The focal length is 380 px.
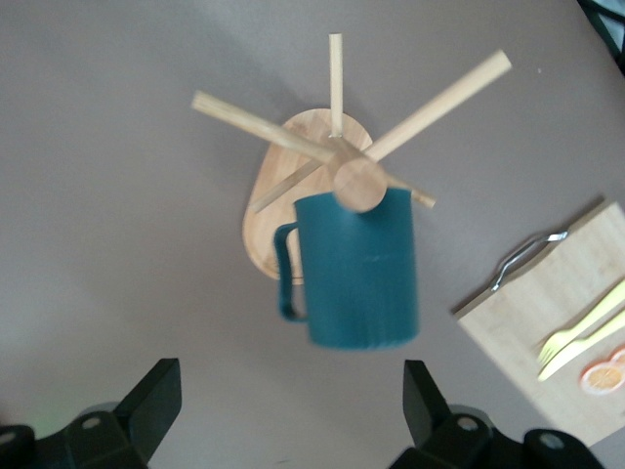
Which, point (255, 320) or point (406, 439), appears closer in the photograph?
point (255, 320)

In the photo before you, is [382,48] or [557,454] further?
[382,48]

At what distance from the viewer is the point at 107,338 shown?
52.2 cm

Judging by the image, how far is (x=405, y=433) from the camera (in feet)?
1.92

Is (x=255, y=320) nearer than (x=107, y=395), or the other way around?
(x=255, y=320)

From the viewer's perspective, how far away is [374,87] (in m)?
0.43

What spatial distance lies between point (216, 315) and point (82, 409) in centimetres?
26.6

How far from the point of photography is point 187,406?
0.56 metres

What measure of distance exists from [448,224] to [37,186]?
50.7cm

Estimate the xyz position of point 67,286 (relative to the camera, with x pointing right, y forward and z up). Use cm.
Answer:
(-32.7, 49.6, -6.3)

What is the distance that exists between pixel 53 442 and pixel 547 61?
52.7cm

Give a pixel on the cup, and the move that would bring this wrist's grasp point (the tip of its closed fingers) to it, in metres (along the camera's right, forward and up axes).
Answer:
(356, 269), offset (0.034, 0.055, 0.045)

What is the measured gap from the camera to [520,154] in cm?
45.4

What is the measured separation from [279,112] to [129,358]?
0.40 metres

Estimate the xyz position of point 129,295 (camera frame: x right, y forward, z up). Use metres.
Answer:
(-0.248, 0.502, -0.076)

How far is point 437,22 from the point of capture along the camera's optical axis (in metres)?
0.41

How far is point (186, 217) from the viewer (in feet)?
1.54

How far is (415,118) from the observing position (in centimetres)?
18.8
